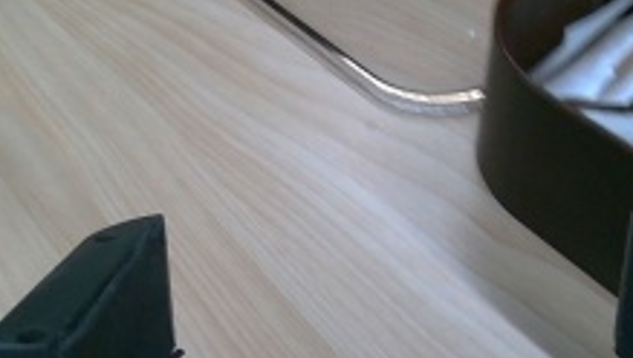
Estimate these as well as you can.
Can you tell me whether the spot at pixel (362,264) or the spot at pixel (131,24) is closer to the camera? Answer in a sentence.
That's the spot at pixel (362,264).
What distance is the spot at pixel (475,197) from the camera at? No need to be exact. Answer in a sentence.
I'd estimate 23 cm.
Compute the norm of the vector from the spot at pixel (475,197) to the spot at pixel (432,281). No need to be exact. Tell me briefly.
Roughly 4 cm.
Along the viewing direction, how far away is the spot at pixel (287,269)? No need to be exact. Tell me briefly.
Depth: 22 cm.
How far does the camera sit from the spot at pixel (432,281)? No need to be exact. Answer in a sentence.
That's 21 cm.
